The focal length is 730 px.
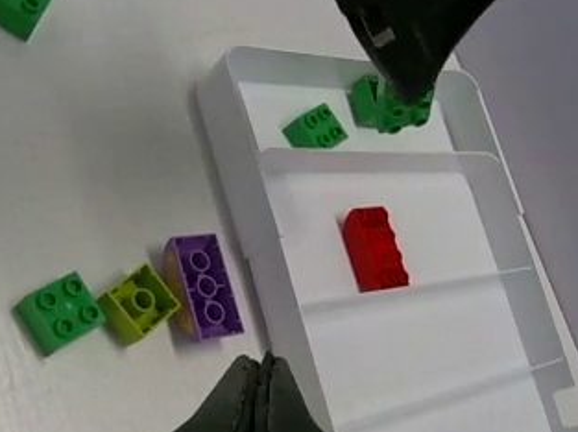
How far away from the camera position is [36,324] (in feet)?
1.196

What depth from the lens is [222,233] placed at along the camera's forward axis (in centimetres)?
47.2

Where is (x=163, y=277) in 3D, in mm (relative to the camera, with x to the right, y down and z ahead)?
(-75, 37, 431)

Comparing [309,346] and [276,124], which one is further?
[276,124]

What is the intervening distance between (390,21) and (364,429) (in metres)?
0.272

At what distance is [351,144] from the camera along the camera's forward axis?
1.892 feet

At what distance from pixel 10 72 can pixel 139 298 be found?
151 millimetres

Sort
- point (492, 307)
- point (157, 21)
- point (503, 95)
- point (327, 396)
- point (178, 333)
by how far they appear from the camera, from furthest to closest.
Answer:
point (503, 95) > point (492, 307) > point (157, 21) > point (327, 396) > point (178, 333)

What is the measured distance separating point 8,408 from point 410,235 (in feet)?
1.107

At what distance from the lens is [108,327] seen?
15.69 inches

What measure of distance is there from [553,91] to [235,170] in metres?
0.339

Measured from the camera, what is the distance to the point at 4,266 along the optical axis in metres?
0.378

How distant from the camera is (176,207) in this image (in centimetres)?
45.9

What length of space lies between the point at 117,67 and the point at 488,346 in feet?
1.164

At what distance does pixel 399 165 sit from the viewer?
23.06 inches

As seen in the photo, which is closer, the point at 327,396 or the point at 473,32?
the point at 327,396

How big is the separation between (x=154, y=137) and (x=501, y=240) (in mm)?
319

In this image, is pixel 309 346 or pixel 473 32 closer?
pixel 309 346

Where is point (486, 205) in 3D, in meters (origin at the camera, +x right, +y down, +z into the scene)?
(0.172, -0.008, 0.636)

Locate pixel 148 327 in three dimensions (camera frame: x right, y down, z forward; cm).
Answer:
(-7.7, 6.1, 39.2)

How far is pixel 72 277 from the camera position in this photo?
376 millimetres

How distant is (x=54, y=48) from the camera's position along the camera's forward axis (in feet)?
1.484

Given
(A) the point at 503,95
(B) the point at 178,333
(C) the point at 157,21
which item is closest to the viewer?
(B) the point at 178,333
